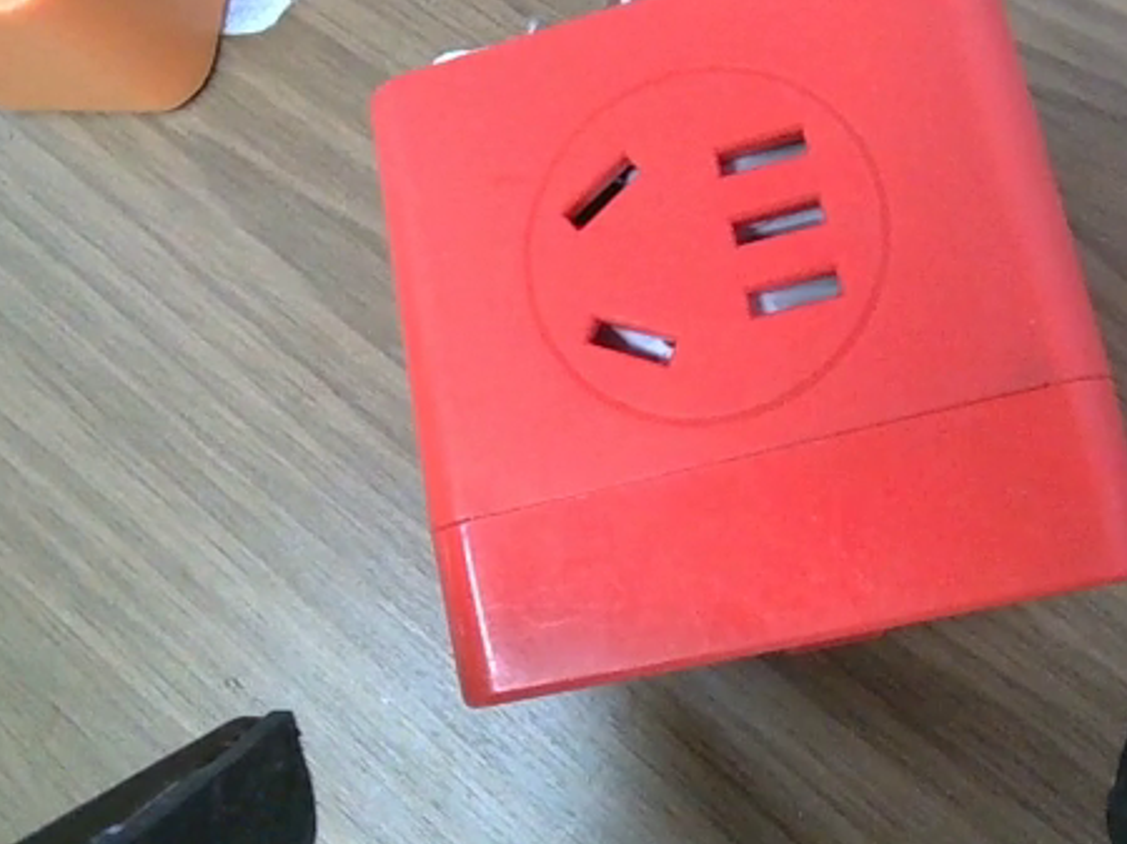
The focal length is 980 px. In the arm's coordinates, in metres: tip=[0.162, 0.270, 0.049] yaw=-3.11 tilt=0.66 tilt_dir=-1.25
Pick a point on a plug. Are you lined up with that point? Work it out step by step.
Plug: at (760, 361)
Where the gripper would land, going straight down: (777, 723)
Offset right in the picture ≈ 0.009 m
Offset up in the picture ≈ 0.035 m
Picture right, in the arm's axes = (cos(yaw), sin(yaw)) = (cos(-3.11), sin(-3.11)) = (-1.000, -0.032)
Picture up, in the arm's axes = (-sin(yaw), cos(yaw)) = (0.032, -1.000)
Move = offset right × picture right + offset up × picture up = 0.009 × (-1.000, -0.032) + 0.035 × (0.032, -1.000) = (-0.008, -0.035) m
New position = tip + move = (0.162, 0.270) + (-0.008, -0.035) = (0.154, 0.235) m
Distance to move = √((-0.008)² + (-0.035)²) = 0.036 m
Lined up (within 0.02 m)? 0.036 ≥ 0.02, so no
